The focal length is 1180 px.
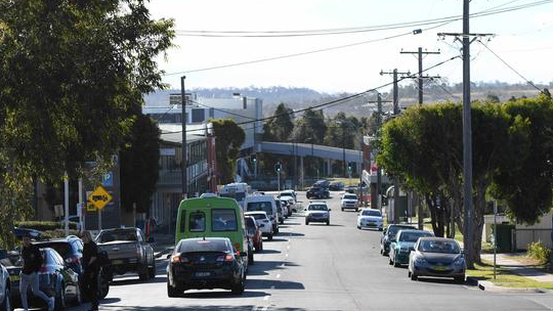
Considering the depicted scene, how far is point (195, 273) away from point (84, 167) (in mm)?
6889

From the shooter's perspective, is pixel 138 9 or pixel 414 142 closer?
pixel 138 9

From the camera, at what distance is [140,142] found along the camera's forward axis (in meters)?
70.6

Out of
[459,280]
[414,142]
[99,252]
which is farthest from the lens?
[414,142]

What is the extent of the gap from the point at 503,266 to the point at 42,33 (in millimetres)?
23935

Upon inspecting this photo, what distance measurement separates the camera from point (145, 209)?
72666 mm

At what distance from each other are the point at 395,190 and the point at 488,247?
13.9m

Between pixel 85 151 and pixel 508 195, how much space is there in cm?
2487

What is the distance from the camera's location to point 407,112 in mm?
51141

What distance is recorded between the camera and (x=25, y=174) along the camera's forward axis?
3375cm

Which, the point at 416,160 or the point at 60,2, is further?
the point at 416,160

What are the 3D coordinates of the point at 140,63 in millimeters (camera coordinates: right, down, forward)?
(-3750, -2533, 32529)

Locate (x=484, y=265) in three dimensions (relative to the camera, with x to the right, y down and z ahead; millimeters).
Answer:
(8467, 4473, 47733)

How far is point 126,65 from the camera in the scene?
31.4 meters

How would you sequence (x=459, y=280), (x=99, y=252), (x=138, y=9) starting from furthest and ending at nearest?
(x=459, y=280)
(x=138, y=9)
(x=99, y=252)

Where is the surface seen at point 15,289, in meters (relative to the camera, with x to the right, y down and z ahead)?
(-5.88, 3.01, 26.49)

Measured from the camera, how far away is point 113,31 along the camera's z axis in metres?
31.4

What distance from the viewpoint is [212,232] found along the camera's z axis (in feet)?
125

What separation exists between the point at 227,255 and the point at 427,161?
23283mm

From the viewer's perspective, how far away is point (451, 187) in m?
50.6

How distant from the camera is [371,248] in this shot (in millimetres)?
61796

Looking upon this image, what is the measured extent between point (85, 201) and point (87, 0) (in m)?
31.3

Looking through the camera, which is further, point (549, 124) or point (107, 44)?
point (549, 124)
